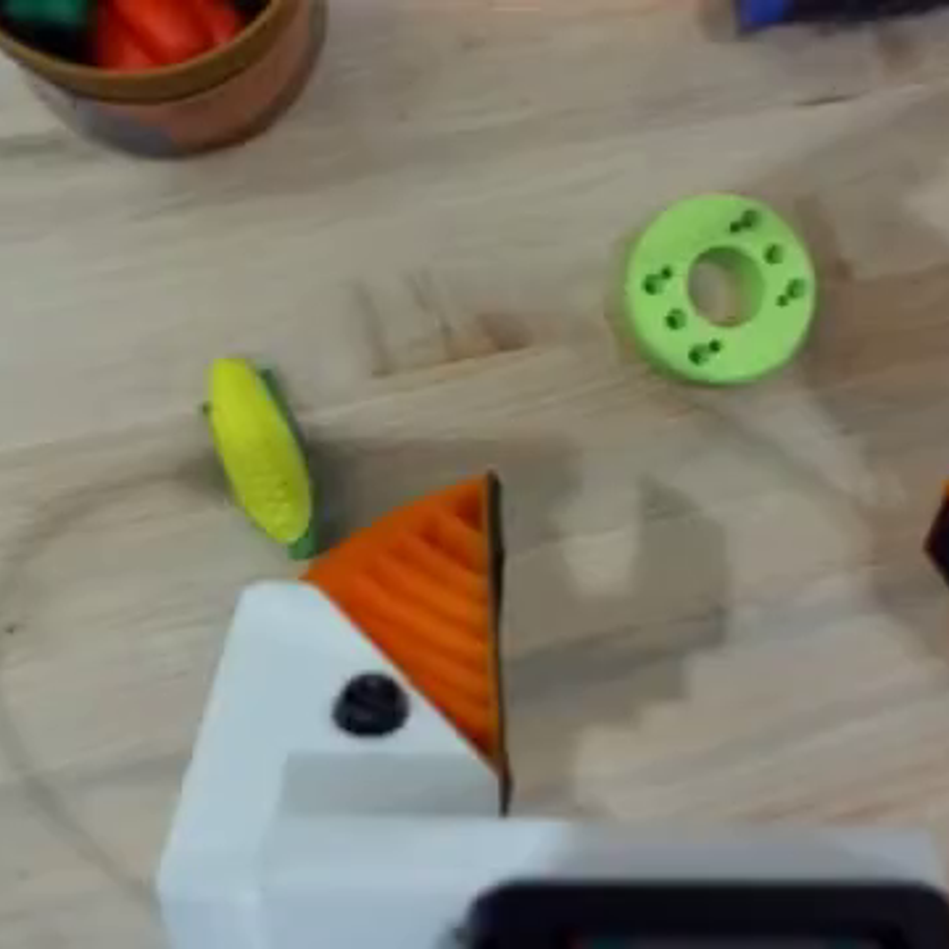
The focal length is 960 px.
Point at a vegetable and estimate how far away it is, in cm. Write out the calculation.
Pixel: (259, 454)
Opposite edges: (232, 360), (293, 557)
Size in pixels = √((293 − 232)² + (557 − 360)²) = 206 px
Physical size ≈ 8.8 cm
Distance from the camera = focal length × physical size ÷ size in pixels = 960 × 8.8 ÷ 206 = 41.0 cm
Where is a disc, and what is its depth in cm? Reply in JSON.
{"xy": [715, 286], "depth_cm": 45.9}
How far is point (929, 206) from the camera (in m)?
0.480
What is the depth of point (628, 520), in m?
0.451
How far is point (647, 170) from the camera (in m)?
0.463
